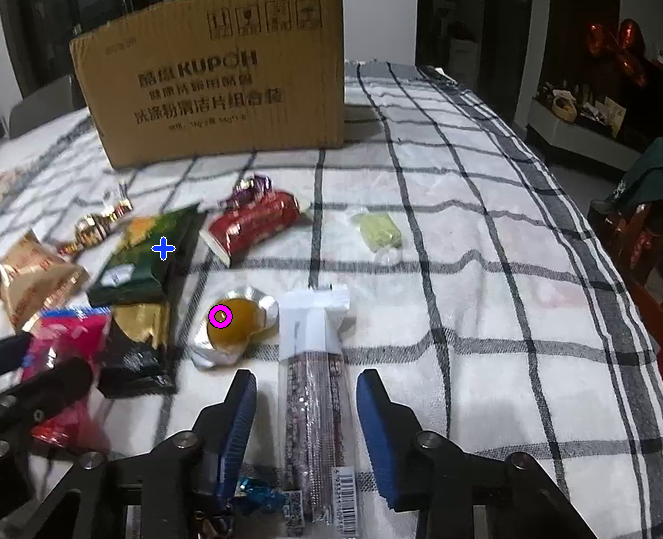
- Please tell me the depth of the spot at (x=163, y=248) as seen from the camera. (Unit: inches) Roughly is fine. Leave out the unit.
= 6
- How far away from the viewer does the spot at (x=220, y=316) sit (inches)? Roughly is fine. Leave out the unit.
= 5
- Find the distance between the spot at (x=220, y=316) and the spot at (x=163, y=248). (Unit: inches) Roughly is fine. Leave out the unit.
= 2
